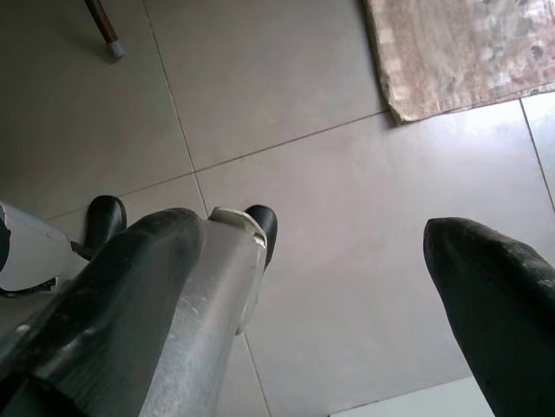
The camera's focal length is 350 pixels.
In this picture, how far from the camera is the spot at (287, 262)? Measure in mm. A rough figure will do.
about 646 mm
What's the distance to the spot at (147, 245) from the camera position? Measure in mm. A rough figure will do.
about 72 mm
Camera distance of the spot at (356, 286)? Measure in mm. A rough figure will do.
about 638 mm
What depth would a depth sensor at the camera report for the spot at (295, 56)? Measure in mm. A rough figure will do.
about 631 mm
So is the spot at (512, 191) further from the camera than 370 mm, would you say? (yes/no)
yes
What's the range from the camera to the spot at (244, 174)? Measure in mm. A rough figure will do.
about 645 mm
